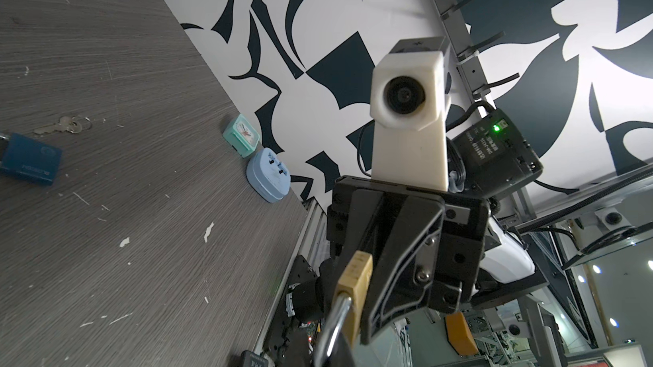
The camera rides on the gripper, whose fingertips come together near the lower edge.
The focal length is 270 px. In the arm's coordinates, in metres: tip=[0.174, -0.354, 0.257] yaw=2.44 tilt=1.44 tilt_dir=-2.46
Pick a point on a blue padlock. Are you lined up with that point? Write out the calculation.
Blue padlock: at (29, 161)
Spot straight below the gripper: below the picture
Error right in the picture ~ -0.125 m
Error up in the picture ~ 0.164 m
Picture right, in the arm's axes = (cos(yaw), sin(yaw)) = (cos(2.44), sin(2.44)) = (-0.764, 0.645)
Picture up, in the arm's axes = (-sin(yaw), cos(yaw)) = (-0.645, -0.764)
Move = error right * picture right + error up * picture up = -0.125 * (-0.764, 0.645) + 0.164 * (-0.645, -0.764) = (-0.010, -0.206) m
Goal = tip + move = (0.174, -0.354) + (-0.010, -0.206) = (0.164, -0.560) m
Distance to move = sqrt((-0.010)**2 + (-0.206)**2) = 0.206 m
Lined up (within 0.02 m)? 0.206 >= 0.02, so no
